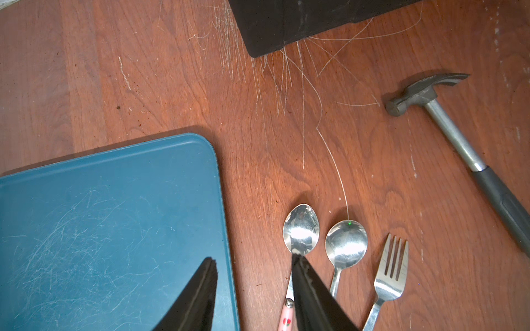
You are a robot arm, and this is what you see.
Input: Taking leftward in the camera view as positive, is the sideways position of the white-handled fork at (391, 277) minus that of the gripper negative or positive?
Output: negative
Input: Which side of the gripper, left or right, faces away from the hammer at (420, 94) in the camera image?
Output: left
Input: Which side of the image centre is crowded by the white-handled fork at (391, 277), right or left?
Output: right
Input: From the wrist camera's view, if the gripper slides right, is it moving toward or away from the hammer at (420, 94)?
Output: toward
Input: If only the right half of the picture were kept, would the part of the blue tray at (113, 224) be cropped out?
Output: yes
